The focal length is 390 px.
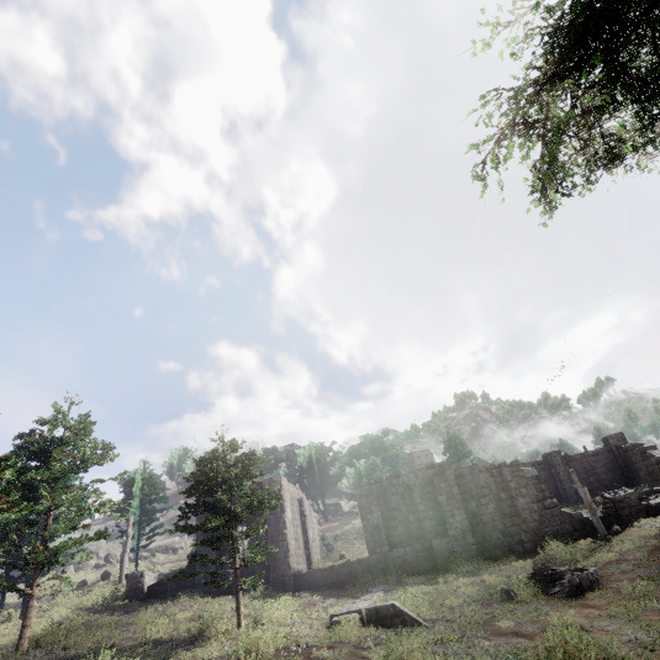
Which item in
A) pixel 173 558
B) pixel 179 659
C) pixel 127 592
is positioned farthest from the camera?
pixel 173 558

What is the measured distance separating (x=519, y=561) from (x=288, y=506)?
14228mm

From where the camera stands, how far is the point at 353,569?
22802 millimetres

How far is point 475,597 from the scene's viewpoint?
1520cm

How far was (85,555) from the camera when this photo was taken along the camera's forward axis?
66.7 feet

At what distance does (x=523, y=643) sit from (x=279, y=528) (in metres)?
16.7

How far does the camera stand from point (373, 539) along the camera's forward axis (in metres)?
23.4

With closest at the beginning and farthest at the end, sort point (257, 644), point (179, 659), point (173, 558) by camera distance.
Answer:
1. point (257, 644)
2. point (179, 659)
3. point (173, 558)

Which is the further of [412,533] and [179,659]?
[412,533]

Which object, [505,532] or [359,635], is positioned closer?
[359,635]

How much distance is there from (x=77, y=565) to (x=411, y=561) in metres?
47.6

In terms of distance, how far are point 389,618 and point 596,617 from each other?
6764mm

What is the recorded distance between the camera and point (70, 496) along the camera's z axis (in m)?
18.6

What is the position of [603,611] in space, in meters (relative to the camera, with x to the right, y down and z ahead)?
(8.98, 9.28, 11.89)

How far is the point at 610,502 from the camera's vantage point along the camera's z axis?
21090 mm

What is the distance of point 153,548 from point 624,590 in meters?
59.0

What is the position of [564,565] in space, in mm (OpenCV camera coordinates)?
(11126, 11273, 17454)

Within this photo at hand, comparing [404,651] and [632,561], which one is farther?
[632,561]

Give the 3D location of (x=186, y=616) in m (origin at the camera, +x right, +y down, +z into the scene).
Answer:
(-6.52, 13.24, 17.54)

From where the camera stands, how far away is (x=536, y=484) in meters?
22.6

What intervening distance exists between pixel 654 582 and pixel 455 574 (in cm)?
937

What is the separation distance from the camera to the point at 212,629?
14742mm

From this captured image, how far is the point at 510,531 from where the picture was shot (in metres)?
21.9
